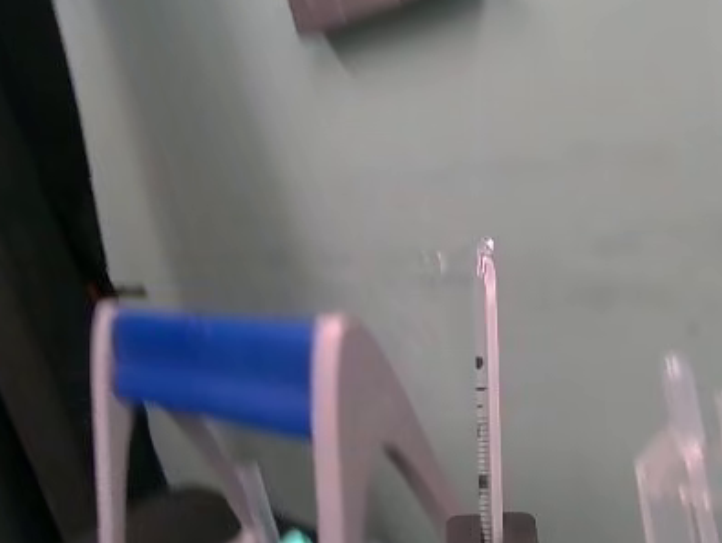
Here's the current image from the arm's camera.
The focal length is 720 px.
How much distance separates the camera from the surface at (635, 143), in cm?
63.2
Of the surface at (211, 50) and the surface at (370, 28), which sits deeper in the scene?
surface at (211, 50)
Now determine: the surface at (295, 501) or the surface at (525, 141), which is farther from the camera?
surface at (295, 501)
